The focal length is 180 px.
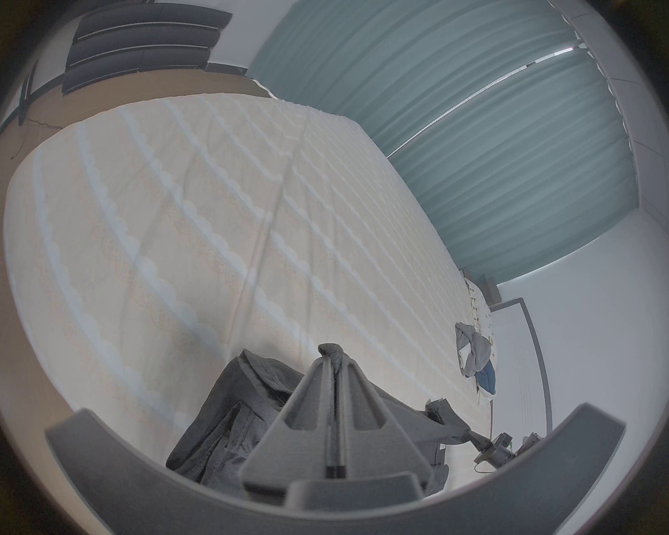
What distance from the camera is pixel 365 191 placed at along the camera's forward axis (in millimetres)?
526

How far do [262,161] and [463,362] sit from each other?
90.1cm

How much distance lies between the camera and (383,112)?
1093 mm

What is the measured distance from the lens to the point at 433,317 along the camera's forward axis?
52.8cm

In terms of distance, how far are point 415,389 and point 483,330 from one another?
1055mm

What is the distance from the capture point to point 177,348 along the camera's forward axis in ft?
0.389

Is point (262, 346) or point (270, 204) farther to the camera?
point (270, 204)

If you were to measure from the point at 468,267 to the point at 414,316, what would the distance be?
171.1cm

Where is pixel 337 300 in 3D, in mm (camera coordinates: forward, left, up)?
(276, -6, -51)

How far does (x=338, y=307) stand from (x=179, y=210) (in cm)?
24.6

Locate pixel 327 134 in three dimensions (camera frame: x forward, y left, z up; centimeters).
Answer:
(54.4, 2.0, 46.5)

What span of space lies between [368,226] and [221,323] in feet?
1.255

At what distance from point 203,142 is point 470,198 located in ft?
5.633

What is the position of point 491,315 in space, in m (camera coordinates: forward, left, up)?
(1.316, -1.477, -0.449)

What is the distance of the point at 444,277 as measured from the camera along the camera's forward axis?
33.38 inches

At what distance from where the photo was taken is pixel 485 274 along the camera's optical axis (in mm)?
1597

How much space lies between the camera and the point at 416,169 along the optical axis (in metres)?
1.264

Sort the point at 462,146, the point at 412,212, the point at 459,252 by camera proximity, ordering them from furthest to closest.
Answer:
the point at 459,252, the point at 462,146, the point at 412,212

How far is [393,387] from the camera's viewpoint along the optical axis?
285 mm

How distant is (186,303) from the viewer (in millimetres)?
138

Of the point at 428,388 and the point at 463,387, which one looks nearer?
the point at 428,388

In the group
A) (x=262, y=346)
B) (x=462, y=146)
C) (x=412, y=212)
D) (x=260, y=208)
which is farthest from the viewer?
(x=462, y=146)

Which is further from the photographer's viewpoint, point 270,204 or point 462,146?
point 462,146
